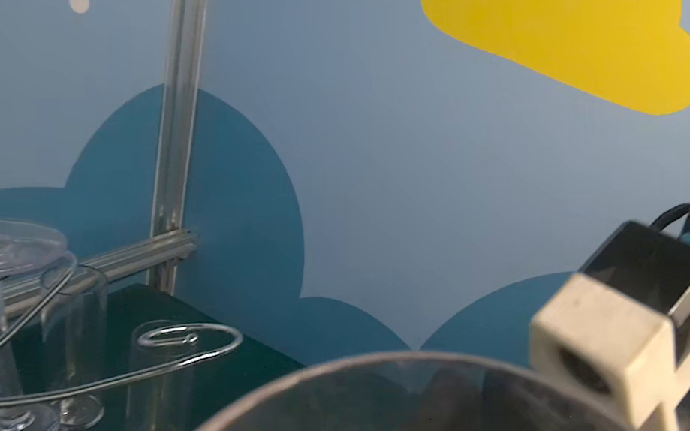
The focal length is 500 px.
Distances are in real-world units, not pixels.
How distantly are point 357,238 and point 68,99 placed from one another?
40.5 cm

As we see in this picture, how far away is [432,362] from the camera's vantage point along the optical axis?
0.268 ft

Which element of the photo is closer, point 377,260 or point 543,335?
point 543,335

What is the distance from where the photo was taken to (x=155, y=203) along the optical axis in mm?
899

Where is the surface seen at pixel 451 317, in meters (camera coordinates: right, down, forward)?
(0.166, 0.150, 0.744)

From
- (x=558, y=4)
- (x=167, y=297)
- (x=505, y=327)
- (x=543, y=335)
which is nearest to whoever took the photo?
(x=543, y=335)

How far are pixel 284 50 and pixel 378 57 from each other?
146 mm

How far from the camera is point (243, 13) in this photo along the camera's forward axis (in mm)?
798

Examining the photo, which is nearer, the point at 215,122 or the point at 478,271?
the point at 478,271

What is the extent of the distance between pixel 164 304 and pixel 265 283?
161mm

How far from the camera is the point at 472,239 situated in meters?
0.711

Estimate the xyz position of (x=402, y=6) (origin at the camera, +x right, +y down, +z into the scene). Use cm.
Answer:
(8.1, -24.8, 69.9)

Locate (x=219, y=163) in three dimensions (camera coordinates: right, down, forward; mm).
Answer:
(-195, -68, 868)

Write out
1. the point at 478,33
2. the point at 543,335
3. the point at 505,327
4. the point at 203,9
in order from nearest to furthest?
the point at 543,335 < the point at 478,33 < the point at 505,327 < the point at 203,9

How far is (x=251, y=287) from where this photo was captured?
889mm

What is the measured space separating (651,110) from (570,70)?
0.108 metres

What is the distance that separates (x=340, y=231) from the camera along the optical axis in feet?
2.617

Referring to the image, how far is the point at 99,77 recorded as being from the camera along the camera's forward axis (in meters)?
0.734

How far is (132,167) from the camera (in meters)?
0.831

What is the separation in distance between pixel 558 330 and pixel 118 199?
80.4 centimetres

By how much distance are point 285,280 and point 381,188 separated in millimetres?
231

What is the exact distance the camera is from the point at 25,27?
25.01 inches

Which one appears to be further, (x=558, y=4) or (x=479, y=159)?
(x=479, y=159)
